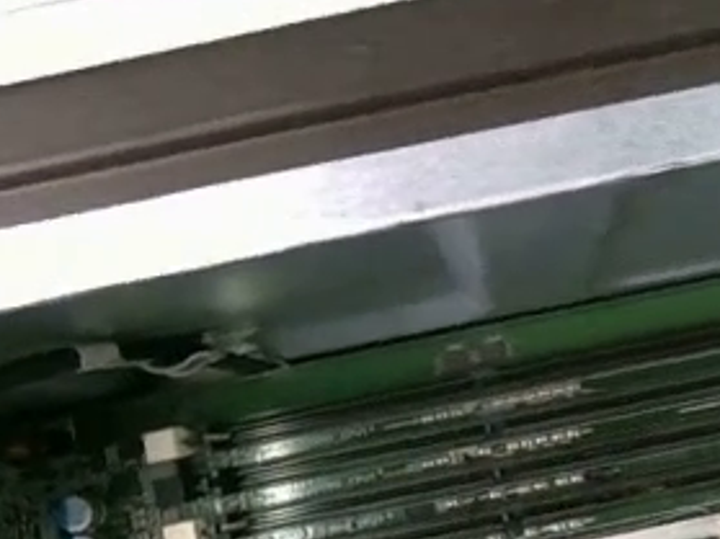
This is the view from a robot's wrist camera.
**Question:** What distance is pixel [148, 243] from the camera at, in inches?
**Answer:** 3.6 in

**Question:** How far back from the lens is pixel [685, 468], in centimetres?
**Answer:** 21.9 cm

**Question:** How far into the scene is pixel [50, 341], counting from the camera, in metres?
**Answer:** 0.190 m

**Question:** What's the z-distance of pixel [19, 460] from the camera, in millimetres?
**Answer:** 247 mm

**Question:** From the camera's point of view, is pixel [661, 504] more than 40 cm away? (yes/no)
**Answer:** no

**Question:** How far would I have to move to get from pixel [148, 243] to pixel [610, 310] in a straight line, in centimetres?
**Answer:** 15.6 cm

